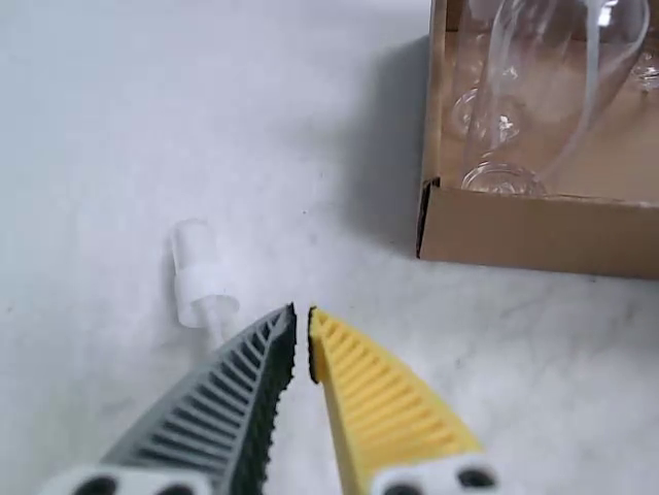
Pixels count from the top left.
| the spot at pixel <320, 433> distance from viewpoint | 155 millimetres |
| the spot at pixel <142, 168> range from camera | 223 millimetres |
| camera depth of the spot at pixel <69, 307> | 188 millimetres |
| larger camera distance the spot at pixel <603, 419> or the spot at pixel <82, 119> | the spot at pixel <82, 119> |
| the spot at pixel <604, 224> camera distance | 148 millimetres |
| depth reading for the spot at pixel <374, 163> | 212 millimetres |
